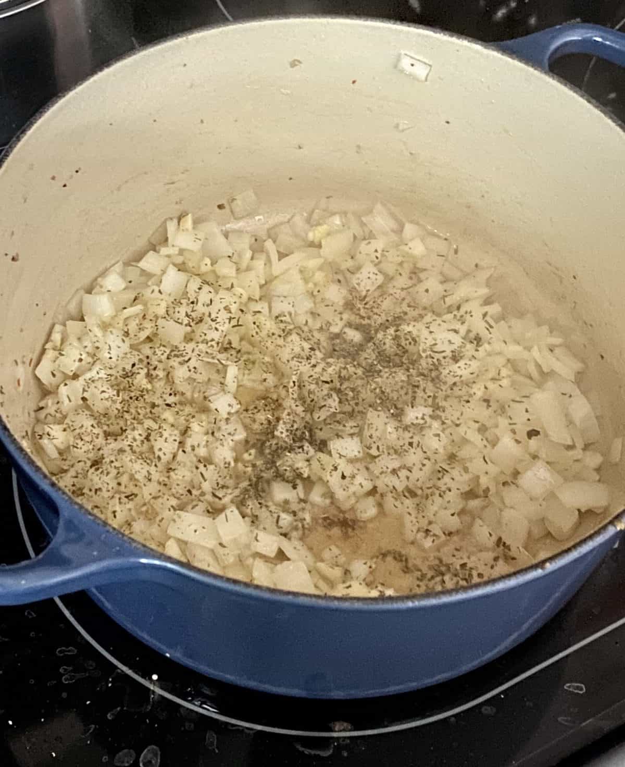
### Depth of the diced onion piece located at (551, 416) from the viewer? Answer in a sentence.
The diced onion piece located at (551, 416) is at a depth of 41.2 cm.

